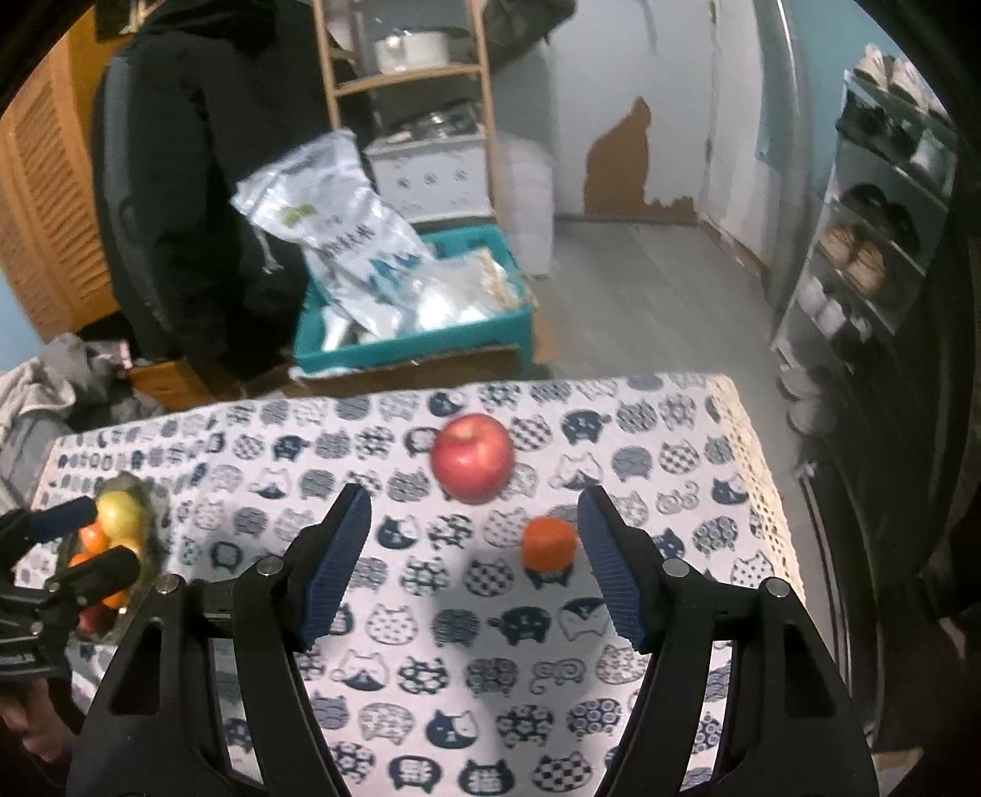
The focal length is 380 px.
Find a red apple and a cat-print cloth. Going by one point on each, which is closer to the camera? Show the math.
Red apple: at (471, 458), depth ≈ 28.9 cm
Cat-print cloth: at (461, 671), depth ≈ 23.4 cm
Depths: 23.4 < 28.9
Closer: cat-print cloth
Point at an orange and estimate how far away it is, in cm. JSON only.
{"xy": [550, 541], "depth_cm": 26.3}
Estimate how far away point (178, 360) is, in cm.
74.8
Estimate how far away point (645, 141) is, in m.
1.159
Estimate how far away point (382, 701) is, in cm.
21.5
